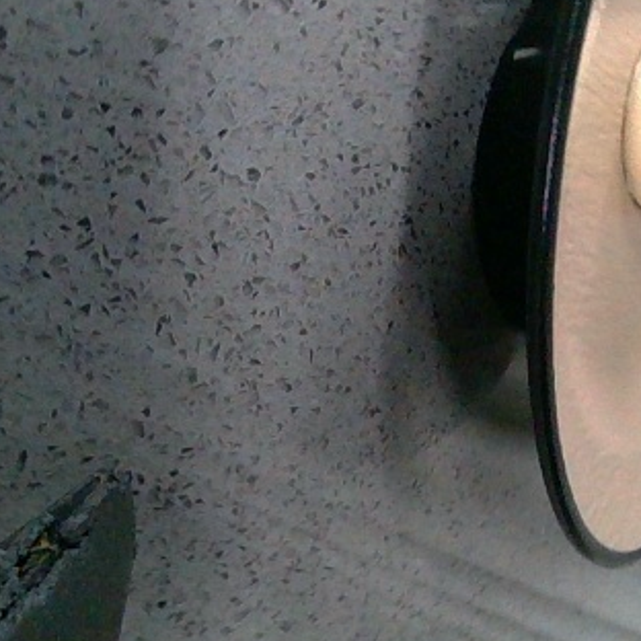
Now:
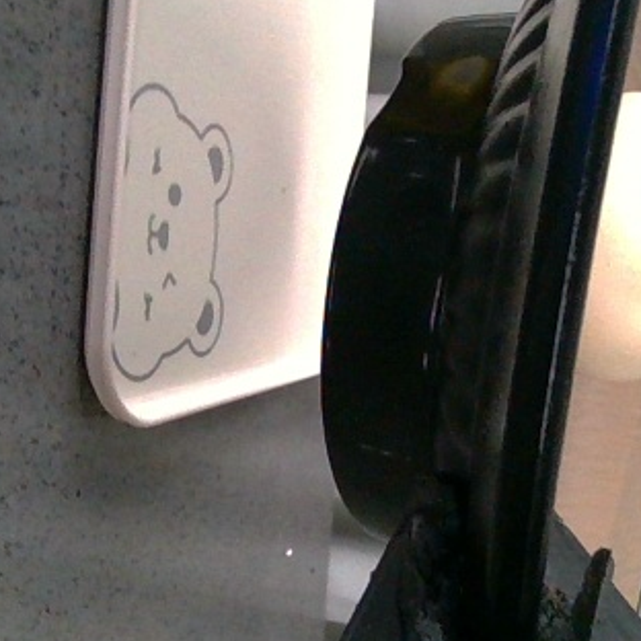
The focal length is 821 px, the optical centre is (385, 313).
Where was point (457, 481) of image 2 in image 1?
on the gripper
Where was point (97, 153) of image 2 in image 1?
out of view
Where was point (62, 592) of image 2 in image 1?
hidden
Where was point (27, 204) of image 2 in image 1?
out of view
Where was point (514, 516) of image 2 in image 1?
on the gripper
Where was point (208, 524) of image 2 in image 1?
out of view
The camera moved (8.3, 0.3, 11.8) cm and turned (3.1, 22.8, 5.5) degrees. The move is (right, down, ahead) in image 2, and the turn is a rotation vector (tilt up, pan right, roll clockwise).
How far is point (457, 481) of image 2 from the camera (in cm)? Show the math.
Same point in image 1: it moves with the camera, so can't triangulate
Estimated depth ~ 9.4 cm
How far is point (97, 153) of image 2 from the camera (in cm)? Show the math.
Same point in image 1: out of view, so can't triangulate
Estimated depth ~ 28.4 cm
